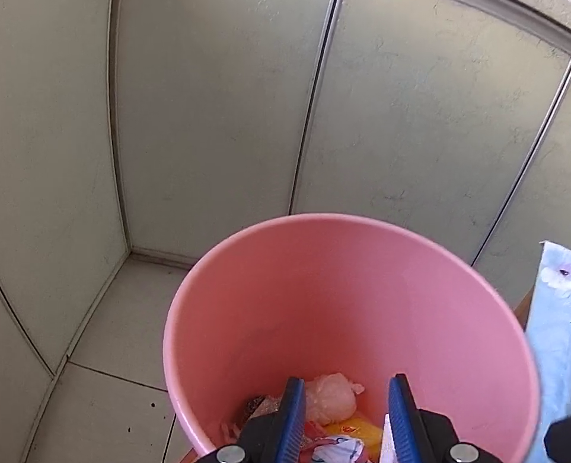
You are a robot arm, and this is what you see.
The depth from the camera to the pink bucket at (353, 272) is 11 inches.
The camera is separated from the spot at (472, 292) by 9 inches.
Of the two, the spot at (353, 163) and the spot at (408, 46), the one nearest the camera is the spot at (408, 46).
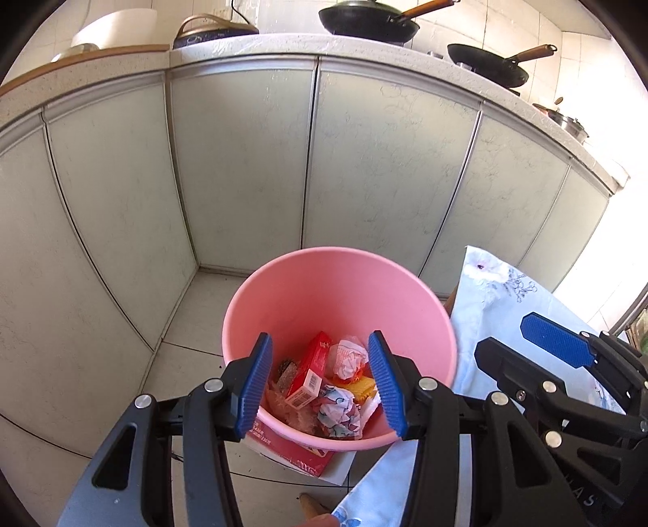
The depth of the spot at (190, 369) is 24 inches.
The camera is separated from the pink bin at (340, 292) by 13 inches.
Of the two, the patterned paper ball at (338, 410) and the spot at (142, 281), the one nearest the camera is the patterned paper ball at (338, 410).
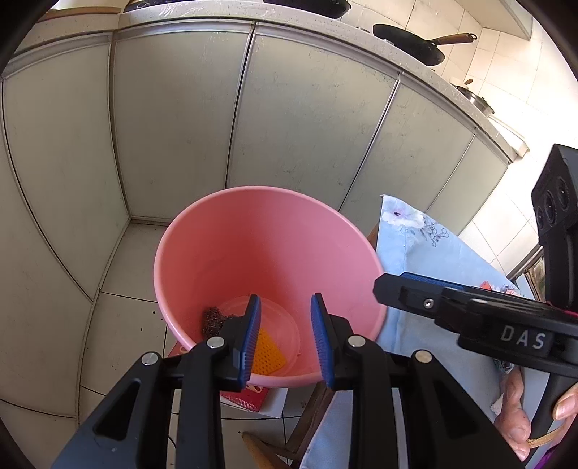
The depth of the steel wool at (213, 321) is 13 inches.
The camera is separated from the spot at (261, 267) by 14 inches.
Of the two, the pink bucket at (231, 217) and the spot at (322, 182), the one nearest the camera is the pink bucket at (231, 217).
